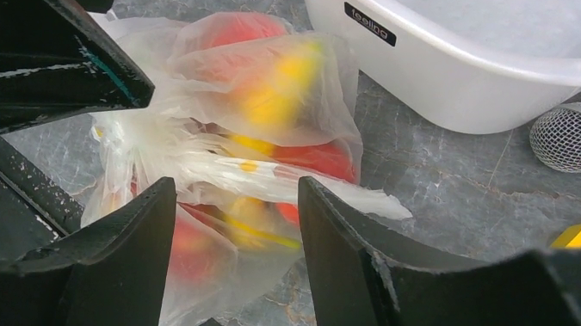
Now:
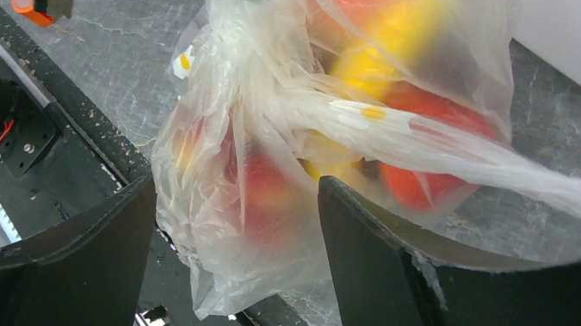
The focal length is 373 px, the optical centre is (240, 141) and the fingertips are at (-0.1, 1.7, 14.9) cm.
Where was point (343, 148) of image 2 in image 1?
[232, 194]
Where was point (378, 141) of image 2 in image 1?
[254, 188]
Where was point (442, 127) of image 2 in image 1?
[298, 172]
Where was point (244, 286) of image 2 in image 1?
[173, 322]
